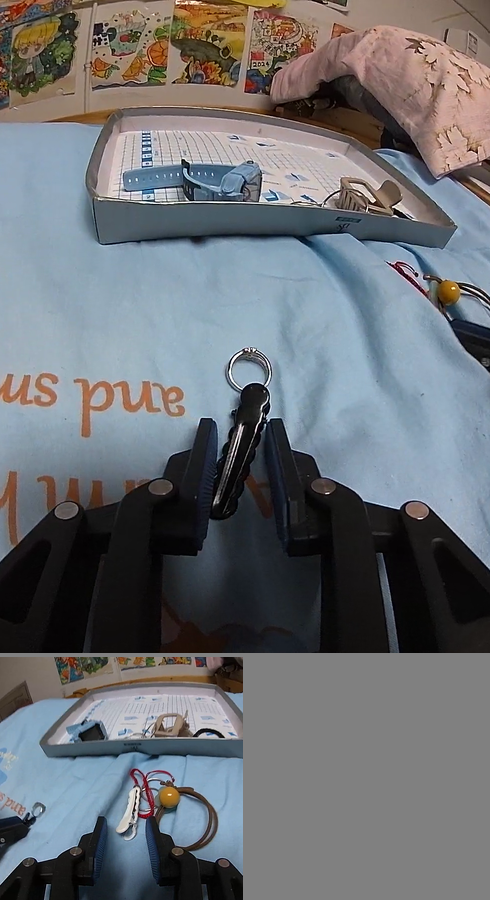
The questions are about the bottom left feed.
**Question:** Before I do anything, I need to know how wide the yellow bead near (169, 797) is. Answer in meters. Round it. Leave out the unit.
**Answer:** 0.02

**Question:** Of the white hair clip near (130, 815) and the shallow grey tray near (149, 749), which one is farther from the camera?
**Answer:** shallow grey tray

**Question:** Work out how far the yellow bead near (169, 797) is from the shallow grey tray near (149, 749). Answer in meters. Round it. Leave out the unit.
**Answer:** 0.09

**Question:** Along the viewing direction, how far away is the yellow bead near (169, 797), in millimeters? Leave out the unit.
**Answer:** 127

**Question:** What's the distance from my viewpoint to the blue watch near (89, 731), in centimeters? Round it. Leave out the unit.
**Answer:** 23

